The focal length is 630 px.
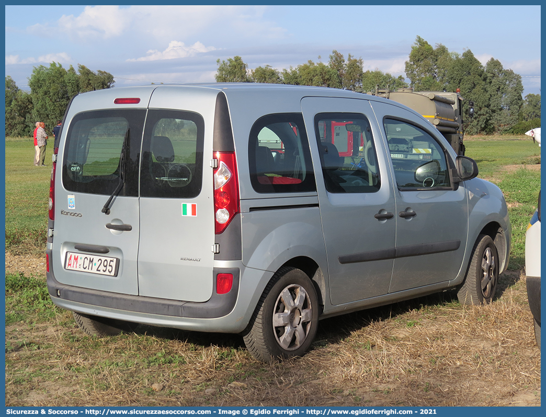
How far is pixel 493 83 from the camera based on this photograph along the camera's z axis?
79750 mm

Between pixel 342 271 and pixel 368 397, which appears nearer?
pixel 368 397

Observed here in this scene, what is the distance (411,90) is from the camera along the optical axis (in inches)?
898

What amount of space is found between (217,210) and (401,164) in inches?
81.5

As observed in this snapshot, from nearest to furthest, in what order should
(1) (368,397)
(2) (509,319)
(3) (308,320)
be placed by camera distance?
1. (1) (368,397)
2. (3) (308,320)
3. (2) (509,319)

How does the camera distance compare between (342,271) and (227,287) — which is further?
(342,271)

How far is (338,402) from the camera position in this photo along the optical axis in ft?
12.9

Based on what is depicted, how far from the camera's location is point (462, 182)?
6.06m

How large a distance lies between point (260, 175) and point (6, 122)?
80348 millimetres

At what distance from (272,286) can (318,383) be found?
2.41 ft

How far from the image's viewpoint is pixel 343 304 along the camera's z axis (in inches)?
199

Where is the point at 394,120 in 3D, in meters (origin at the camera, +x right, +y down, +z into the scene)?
(1.08, -0.78, 5.68)

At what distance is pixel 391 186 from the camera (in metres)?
5.34

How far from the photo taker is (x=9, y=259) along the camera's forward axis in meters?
8.21

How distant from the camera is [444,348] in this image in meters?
4.87

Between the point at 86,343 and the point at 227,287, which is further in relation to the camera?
the point at 86,343

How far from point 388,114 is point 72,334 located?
3.30 m

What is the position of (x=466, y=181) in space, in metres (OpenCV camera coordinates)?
(1.88, -0.26, 6.14)

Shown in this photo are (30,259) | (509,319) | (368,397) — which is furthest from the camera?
(30,259)

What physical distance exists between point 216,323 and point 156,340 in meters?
1.07

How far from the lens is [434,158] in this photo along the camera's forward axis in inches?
234

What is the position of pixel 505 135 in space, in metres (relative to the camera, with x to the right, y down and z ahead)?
(28.64, -9.05, 78.12)

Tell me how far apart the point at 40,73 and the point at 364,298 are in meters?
80.7
